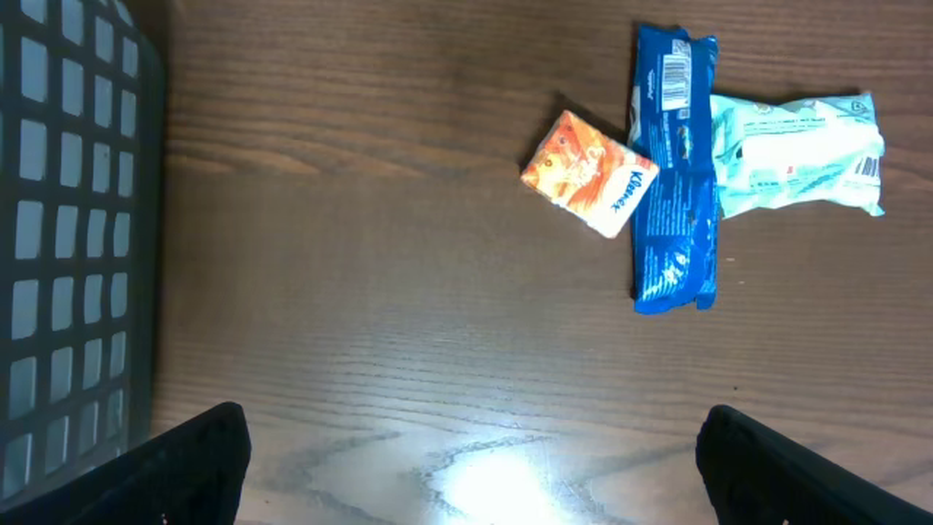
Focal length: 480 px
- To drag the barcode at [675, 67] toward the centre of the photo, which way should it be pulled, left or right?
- left
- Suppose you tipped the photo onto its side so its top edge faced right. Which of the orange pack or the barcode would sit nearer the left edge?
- the orange pack
